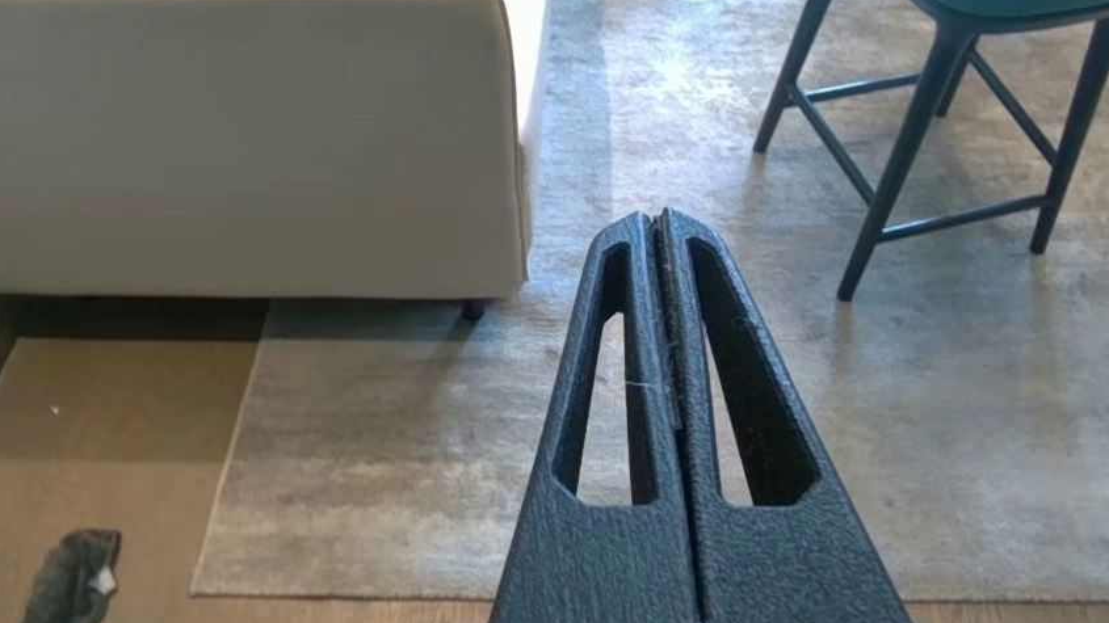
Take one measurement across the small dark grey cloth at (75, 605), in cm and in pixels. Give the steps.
Physical size ≈ 10.8 cm
Endpoints: (30, 591), (107, 615)
Apparent size = √((107 - 30)² + (615 - 591)²) = 81 px
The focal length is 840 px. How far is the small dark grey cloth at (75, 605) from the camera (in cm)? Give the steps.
Depth = focal length · physical size / apparent size = 840 · 10.8 / 81 = 112.0 cm
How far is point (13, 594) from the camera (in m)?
1.111
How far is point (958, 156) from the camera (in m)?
1.606
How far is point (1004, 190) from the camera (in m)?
1.553
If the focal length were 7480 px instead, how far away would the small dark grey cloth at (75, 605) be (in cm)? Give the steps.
Depth = focal length · physical size / apparent size = 7480 · 10.8 / 81 = 997.3 cm
